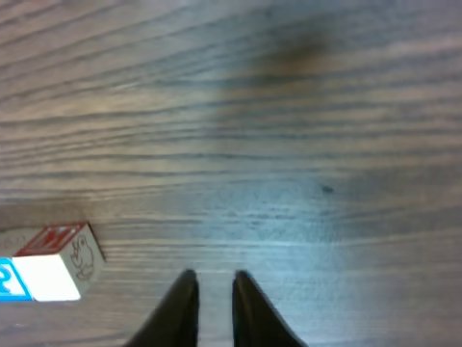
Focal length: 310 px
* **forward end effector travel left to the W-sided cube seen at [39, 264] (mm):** 55
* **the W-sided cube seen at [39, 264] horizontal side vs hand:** left
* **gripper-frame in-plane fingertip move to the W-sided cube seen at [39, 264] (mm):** left by 91 and down by 40
